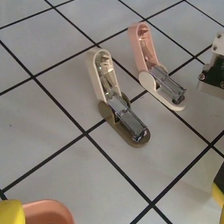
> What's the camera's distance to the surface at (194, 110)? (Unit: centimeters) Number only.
31.2
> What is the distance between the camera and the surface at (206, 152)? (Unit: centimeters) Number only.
28.1
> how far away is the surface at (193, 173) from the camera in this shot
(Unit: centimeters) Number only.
26.4
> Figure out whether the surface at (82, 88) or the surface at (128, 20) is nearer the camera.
surface at (82, 88)
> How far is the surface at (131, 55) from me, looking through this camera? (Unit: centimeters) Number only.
35.4
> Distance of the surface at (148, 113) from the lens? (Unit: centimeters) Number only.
30.2
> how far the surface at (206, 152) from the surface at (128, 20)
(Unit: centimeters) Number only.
23.2
